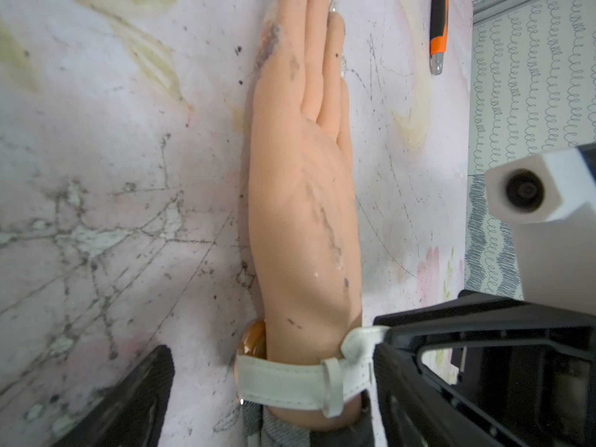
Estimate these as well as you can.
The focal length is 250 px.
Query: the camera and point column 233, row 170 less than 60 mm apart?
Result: Nope
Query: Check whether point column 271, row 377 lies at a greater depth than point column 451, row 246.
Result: Nope
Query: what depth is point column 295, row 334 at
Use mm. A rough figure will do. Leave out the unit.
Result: 96
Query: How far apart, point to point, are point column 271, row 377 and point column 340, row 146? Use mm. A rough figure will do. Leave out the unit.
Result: 102
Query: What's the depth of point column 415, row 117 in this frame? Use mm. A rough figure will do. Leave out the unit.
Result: 255
